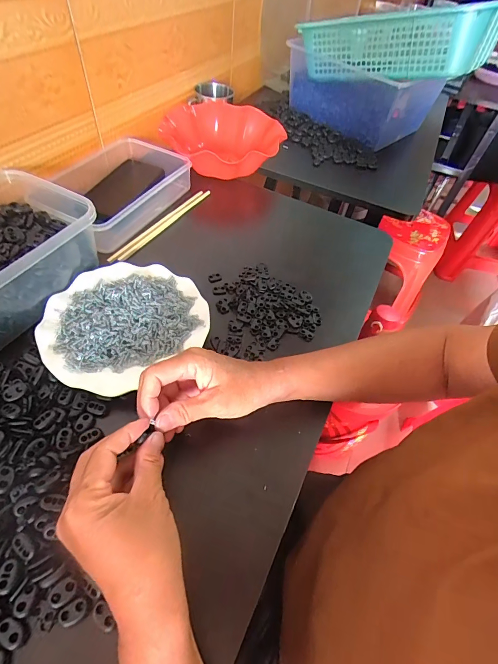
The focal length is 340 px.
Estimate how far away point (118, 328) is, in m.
0.39
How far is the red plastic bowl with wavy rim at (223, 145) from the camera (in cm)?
67.9
